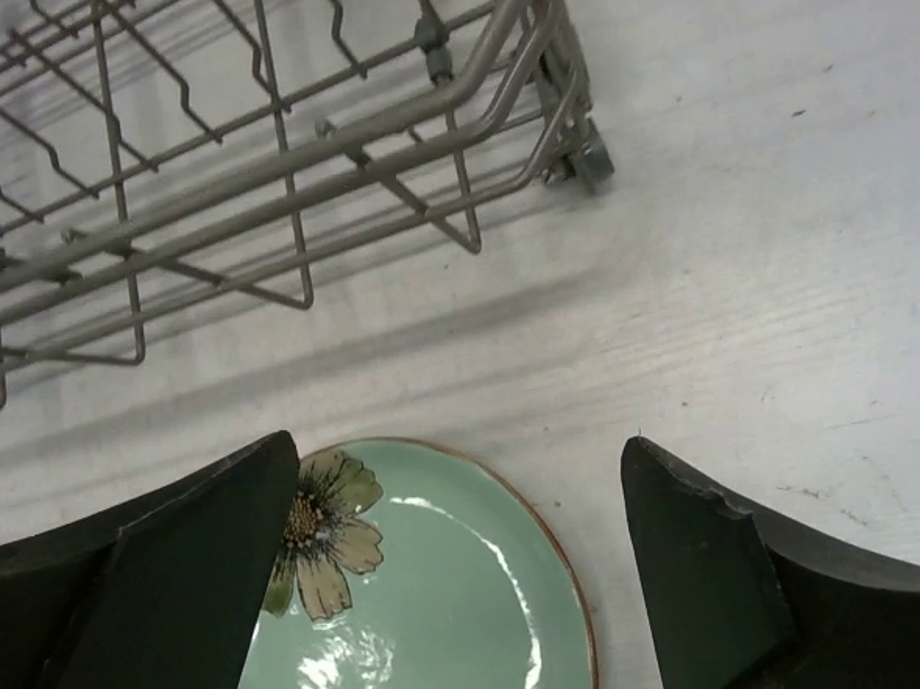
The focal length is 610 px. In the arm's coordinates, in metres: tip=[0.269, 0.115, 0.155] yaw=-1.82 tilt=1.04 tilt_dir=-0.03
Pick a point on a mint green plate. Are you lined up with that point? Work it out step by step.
Mint green plate: at (426, 622)
Going straight down, the gripper lands at: (578, 453)
Gap right in the image ≈ -0.073 m
Gap up in the image ≈ -0.081 m
Image right, in the arm's axes = (cos(yaw), sin(yaw)) = (cos(-1.82), sin(-1.82)) = (-0.247, -0.969)
Image up, in the arm's axes = (-sin(yaw), cos(yaw)) = (0.969, -0.247)
Move = gap right × image right + gap up × image up = -0.073 × (-0.247, -0.969) + (-0.081) × (0.969, -0.247) = (-0.060, 0.091) m
Target = tip + move = (0.269, 0.115) + (-0.060, 0.091) = (0.209, 0.206) m
Distance to move = √((-0.060)² + 0.091²) = 0.109 m
Lined up (within 0.02 m)? 0.109 ≥ 0.02, so no
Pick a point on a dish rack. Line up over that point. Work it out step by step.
Dish rack: at (72, 133)
Going straight down, the gripper lands at: (578, 453)
Gap right in the image ≈ -0.328 m
Gap up in the image ≈ 0.207 m
Image right, in the arm's axes = (cos(yaw), sin(yaw)) = (cos(-1.82), sin(-1.82)) = (-0.247, -0.969)
Image up, in the arm's axes = (-sin(yaw), cos(yaw)) = (0.969, -0.247)
Move = gap right × image right + gap up × image up = -0.328 × (-0.247, -0.969) + 0.207 × (0.969, -0.247) = (0.282, 0.267) m
Target = tip + move = (0.269, 0.115) + (0.282, 0.267) = (0.551, 0.382) m
Distance to move = √(0.282² + 0.267²) = 0.388 m
Already lined up (within 0.02 m)? 0.388 ≥ 0.02, so no
